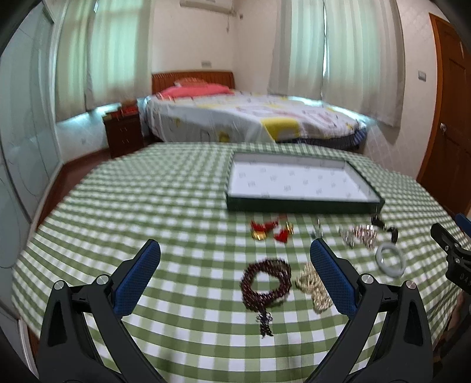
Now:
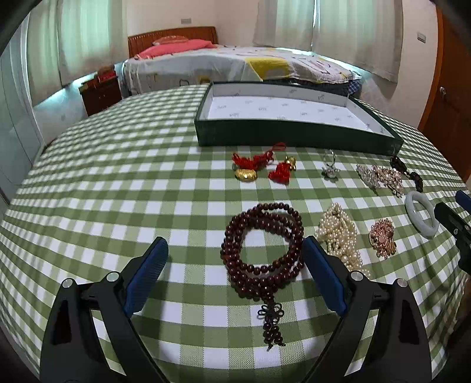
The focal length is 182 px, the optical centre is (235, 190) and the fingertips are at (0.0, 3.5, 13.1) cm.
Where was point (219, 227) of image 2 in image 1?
[241, 269]
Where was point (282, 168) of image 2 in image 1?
[283, 233]
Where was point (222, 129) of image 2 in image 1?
[244, 201]
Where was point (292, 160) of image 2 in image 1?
[291, 226]
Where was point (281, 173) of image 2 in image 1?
[282, 236]
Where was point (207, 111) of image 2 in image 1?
[231, 181]
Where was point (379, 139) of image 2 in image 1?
[362, 204]
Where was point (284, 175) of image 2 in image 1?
[284, 238]
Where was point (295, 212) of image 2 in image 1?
[287, 264]
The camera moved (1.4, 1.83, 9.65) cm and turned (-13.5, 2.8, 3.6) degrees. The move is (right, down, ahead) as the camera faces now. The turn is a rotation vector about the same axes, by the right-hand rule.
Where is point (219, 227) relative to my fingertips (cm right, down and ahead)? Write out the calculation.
Match in image 1: (241, 269)
Lens distortion: too large to triangulate
Depth ~ 14.0 cm
Right of the camera = (x - centre x) * depth / focal length = (219 - 235) * 14.0 / 182 = -1.2 cm
Down from the camera = (y - centre y) * depth / focal length = (227 - 190) * 14.0 / 182 = 2.8 cm
Offset = (right, down, depth) - fingertips = (-1.2, 2.8, 14.0) - (0.0, 3.5, 13.1) = (-1.2, -0.7, 0.9) cm
Would closing now pinch that exact spot? maybe
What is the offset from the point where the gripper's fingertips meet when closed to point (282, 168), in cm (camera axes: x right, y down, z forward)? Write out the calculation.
Match in image 1: (283, 233)
Lens distortion: too large to triangulate
Depth ~ 17.3 cm
Right of the camera = (x - centre x) * depth / focal length = (282 - 235) * 17.3 / 182 = 4.5 cm
Down from the camera = (y - centre y) * depth / focal length = (168 - 190) * 17.3 / 182 = -2.1 cm
Offset = (right, down, depth) - fingertips = (4.5, -2.1, 17.3) - (0.0, 3.5, 13.1) = (4.5, -5.6, 4.2) cm
Would closing now pinch that exact spot? no
